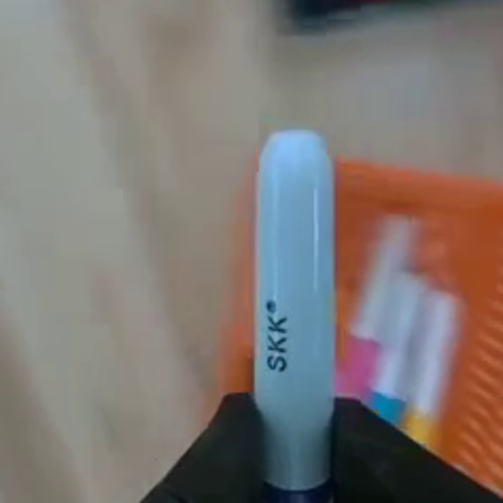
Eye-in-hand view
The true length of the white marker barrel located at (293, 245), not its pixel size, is 1.9 inches.
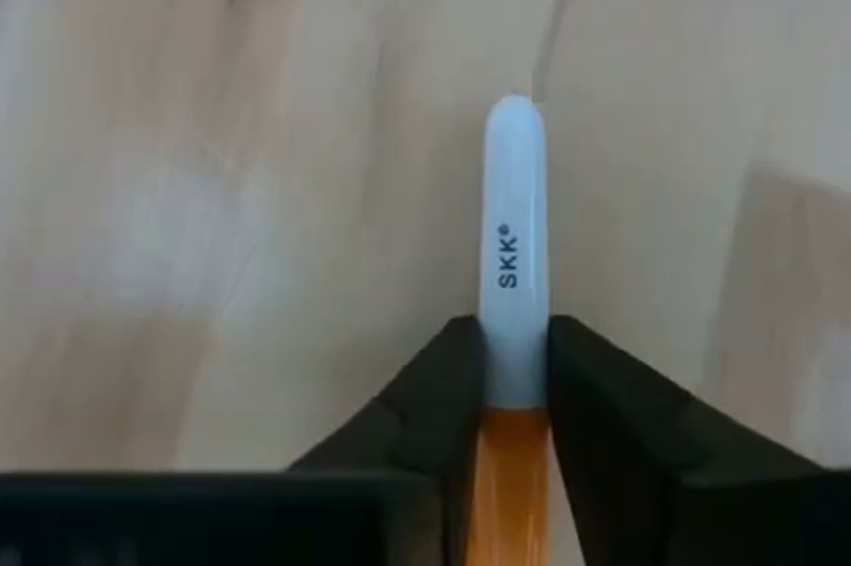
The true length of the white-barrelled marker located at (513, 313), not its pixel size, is 1.9 inches.
